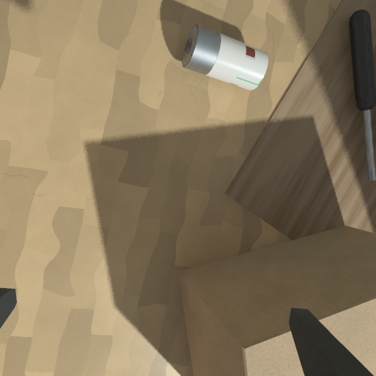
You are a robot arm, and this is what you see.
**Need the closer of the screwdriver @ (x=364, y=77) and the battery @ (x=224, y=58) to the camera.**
The battery.

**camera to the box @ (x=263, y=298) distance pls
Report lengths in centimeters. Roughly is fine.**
About 17 centimeters.

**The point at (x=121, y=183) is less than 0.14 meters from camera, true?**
No.

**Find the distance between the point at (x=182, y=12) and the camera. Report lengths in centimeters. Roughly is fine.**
About 20 centimeters.

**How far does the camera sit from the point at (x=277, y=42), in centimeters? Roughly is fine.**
About 23 centimeters.

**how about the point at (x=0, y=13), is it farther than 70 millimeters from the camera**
Yes.

